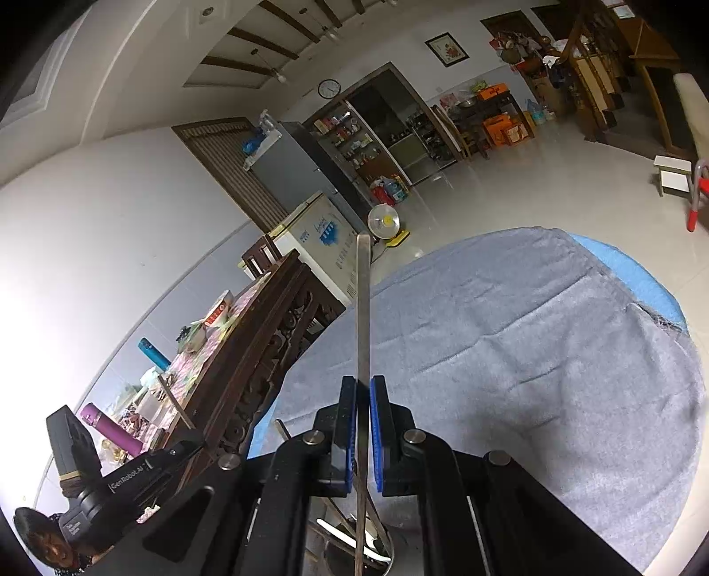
1. Depth-wise, how much farther is pixel column 193, row 141 than pixel column 442, row 464?
A: 0.4 meters
B: 2.0 meters
C: 0.9 meters
B
2. The grey cloth at column 532, row 346 and pixel column 442, row 464: distance?
A: 0.2 meters
B: 0.6 meters
C: 0.4 meters
D: 0.1 meters
C
3. Along the viewing direction, how far away is pixel column 254, row 160?
A: 1.3 meters
B: 5.2 meters
C: 2.6 meters
C
